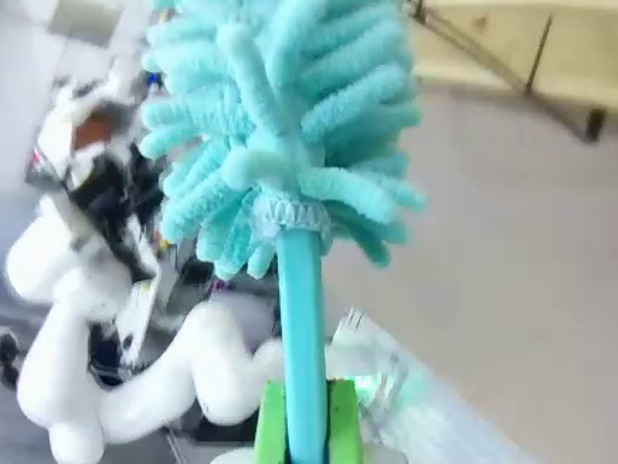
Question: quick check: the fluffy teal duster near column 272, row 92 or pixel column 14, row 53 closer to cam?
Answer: Looks like the fluffy teal duster near column 272, row 92.

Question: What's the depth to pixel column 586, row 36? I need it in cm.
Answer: Its depth is about 47.5 cm.

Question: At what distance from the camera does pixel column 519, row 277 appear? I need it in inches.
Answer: Pixel column 519, row 277 sits about 26.6 in away.

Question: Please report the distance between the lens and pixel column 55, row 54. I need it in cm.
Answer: That's 545.0 cm.

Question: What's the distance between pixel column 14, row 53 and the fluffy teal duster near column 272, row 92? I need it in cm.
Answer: My estimate is 650.6 cm.

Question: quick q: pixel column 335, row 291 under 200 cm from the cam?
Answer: yes

